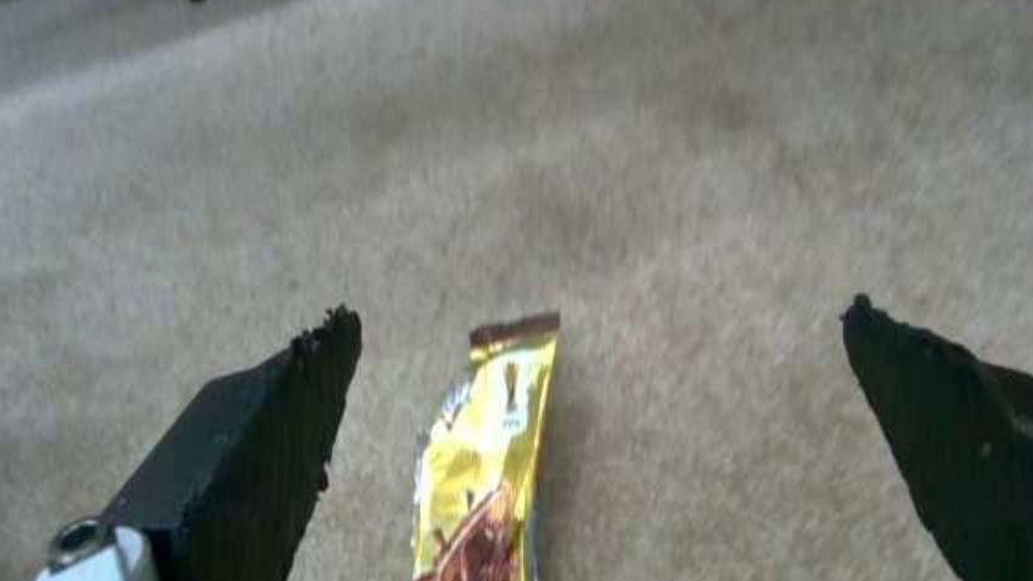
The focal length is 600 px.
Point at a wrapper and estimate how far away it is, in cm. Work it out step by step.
Position in the image: (482, 531)
Endpoints: (414, 514), (533, 519)
Size in pixels = sqrt((533 - 414)**2 + (519 - 514)**2) = 119 px
Physical size ~ 5.3 cm
Distance = focal length * physical size / size in pixels = 600 * 5.3 / 119 = 26.7 cm
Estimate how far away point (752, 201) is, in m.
0.345
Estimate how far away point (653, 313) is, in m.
0.322
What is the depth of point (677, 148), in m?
0.373
